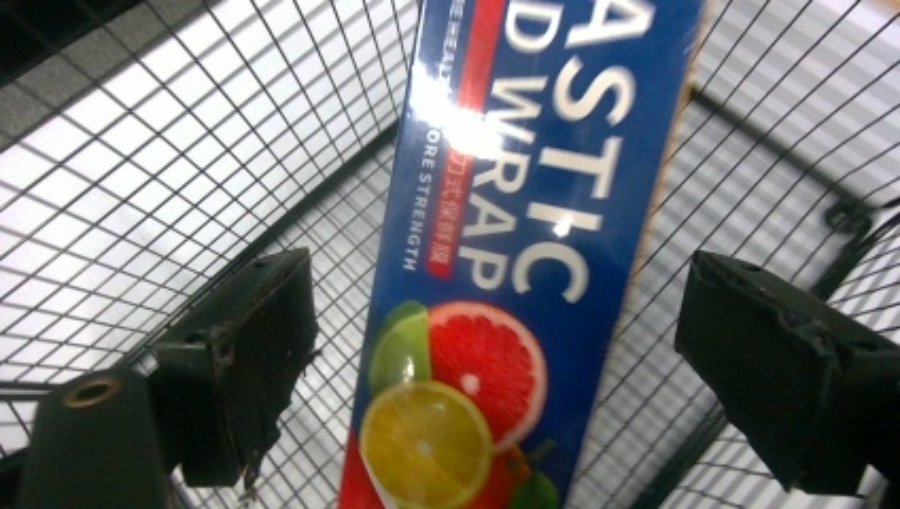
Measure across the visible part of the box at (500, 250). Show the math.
Physical size: about 4.9 cm
Edge pixels: (385, 229), (629, 274)
Apparent size = sqrt((629 - 385)^2 + (274 - 229)^2) = 248 px
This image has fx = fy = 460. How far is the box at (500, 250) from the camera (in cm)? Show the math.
Distance from the camera = focal length * physical size / apparent size = 460 * 4.9 / 248 = 9.1 cm
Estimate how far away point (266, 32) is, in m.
0.154
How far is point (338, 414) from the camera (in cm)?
20.1
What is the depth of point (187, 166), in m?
0.168
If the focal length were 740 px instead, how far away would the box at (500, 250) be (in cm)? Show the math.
Distance from the camera = focal length * physical size / apparent size = 740 * 4.9 / 248 = 14.6 cm
